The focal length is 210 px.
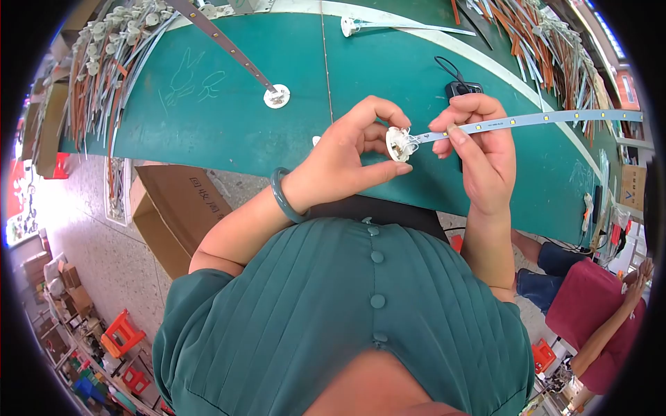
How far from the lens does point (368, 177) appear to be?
0.198m

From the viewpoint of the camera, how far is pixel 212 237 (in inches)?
10.35

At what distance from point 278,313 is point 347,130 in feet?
0.548

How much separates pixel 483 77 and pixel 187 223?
954 millimetres

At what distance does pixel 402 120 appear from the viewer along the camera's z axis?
0.181 meters

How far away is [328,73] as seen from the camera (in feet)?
0.889

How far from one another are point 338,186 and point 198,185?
94.5 cm

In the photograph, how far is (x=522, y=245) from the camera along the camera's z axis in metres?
0.912

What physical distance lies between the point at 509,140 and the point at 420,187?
0.190m

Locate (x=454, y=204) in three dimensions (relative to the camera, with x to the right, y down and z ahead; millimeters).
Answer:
(203, -5, 318)

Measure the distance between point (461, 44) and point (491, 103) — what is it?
279mm

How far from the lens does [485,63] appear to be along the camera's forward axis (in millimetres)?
262

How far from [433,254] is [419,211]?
0.511 ft

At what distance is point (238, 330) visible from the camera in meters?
0.139

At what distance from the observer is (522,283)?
662mm

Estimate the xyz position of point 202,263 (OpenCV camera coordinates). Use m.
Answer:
(-0.182, 0.076, 0.247)

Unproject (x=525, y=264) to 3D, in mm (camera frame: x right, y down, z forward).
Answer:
(1503, 443, 1115)

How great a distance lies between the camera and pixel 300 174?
209 mm
